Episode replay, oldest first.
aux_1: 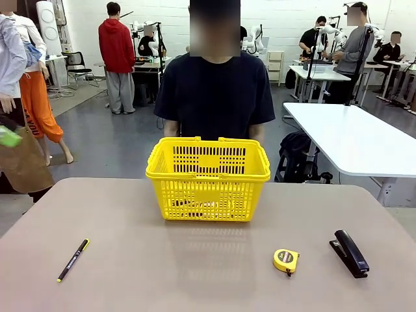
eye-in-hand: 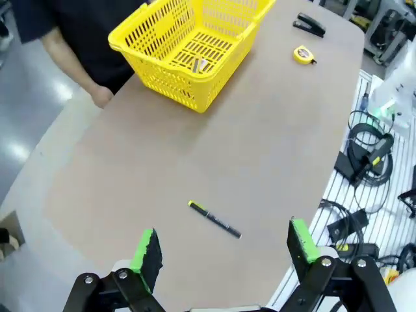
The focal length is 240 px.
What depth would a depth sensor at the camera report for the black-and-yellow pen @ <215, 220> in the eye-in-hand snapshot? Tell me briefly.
487 millimetres.
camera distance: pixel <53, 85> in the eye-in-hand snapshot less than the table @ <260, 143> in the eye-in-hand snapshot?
No
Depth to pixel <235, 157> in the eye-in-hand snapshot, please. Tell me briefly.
It's 540 millimetres away.
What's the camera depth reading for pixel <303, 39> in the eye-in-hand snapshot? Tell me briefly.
It's roughly 681 millimetres from the lens.
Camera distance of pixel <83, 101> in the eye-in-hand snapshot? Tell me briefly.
Depth: 1662 millimetres.
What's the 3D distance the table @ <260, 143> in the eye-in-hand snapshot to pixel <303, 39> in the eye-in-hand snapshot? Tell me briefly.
Just about 438 millimetres.
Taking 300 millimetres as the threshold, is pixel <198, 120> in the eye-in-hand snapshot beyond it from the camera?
Yes
